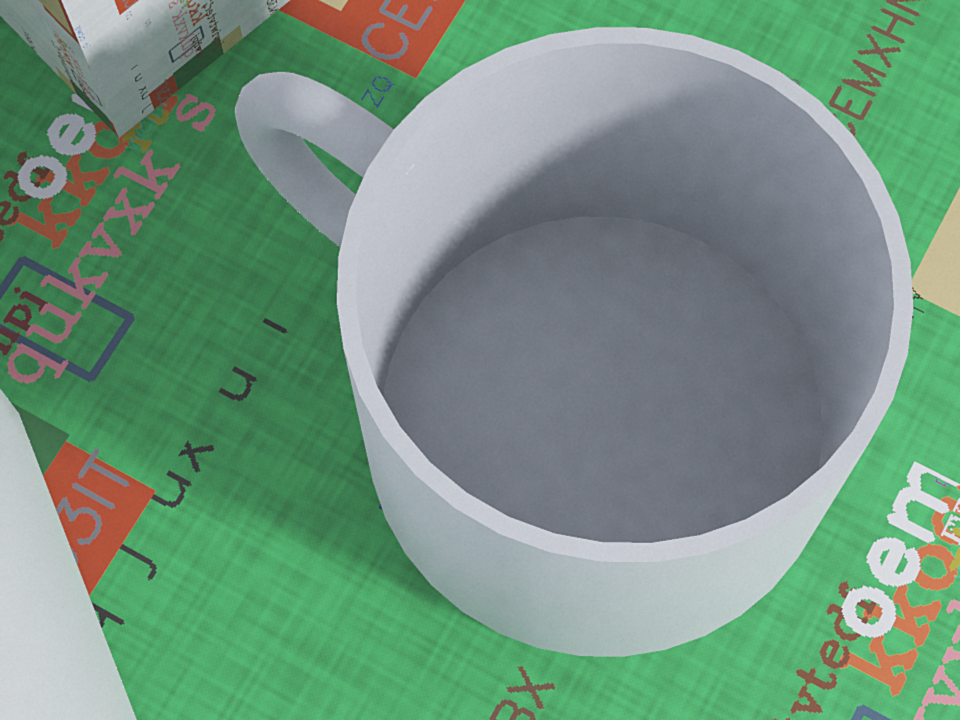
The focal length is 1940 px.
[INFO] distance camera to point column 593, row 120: 34.9 centimeters
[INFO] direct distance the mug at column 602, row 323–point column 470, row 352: 2.7 centimeters
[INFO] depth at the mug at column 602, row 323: 38.2 centimeters
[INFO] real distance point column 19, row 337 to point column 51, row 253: 1.9 centimeters
